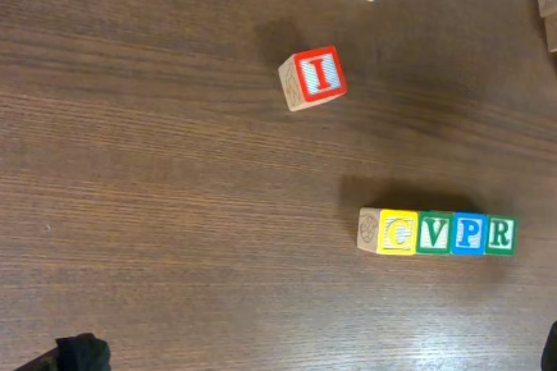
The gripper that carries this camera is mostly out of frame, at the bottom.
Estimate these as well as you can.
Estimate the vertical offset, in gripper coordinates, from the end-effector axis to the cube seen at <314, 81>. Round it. 0.03 meters up
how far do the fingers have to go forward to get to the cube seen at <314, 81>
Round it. 0.19 meters
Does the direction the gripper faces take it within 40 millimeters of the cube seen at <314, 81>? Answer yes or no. yes
